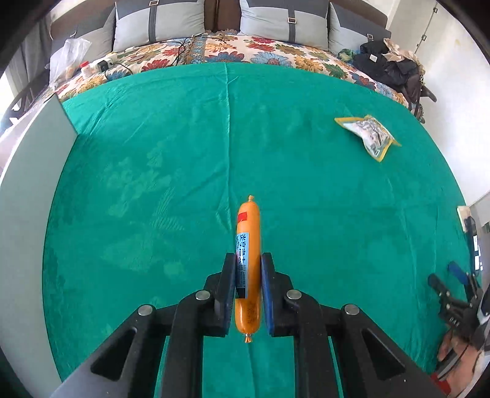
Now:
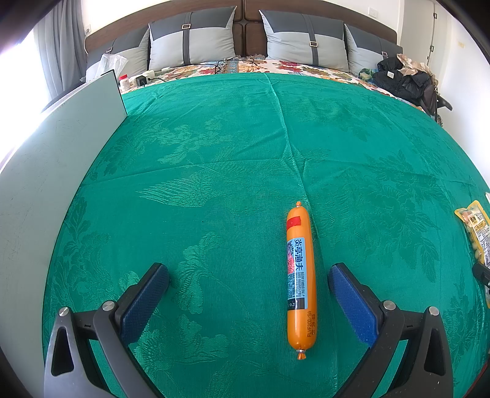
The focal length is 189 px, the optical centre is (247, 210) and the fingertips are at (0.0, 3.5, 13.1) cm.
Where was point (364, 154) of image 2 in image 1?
[315, 190]
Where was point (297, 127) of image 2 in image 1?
[241, 159]
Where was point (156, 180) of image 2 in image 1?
[107, 238]
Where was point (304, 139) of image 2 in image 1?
[246, 177]
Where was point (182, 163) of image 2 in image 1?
[125, 218]
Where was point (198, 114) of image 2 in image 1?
[142, 139]
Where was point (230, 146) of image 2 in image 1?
[168, 194]
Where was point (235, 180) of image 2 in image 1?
[171, 243]
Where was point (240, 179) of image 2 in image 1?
[176, 241]
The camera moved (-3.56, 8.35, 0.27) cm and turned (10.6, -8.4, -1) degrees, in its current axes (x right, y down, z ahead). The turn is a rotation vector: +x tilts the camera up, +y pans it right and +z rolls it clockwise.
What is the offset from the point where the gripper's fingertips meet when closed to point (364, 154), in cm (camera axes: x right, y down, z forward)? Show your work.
In image 1: (315, 190)
Lens distortion: too large to triangulate
Estimated depth ~ 18.7 cm
Right of the camera ~ 13.9 cm
Down from the camera ~ -6.7 cm
Offset = (right, down, depth) - fingertips = (13.9, -6.7, 18.7) - (0.0, 3.5, 13.1) = (13.9, -10.2, 5.6) cm
Is that point where the fingertips would close? no
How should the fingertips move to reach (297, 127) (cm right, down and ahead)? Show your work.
In image 1: (241, 159)
Lens distortion: too large to triangulate
Estimated depth ~ 21.3 cm
Right of the camera ~ 6.1 cm
Down from the camera ~ -10.3 cm
Offset = (right, down, depth) - fingertips = (6.1, -10.3, 21.3) - (0.0, 3.5, 13.1) = (6.1, -13.8, 8.2) cm
Is that point where the fingertips would close? no
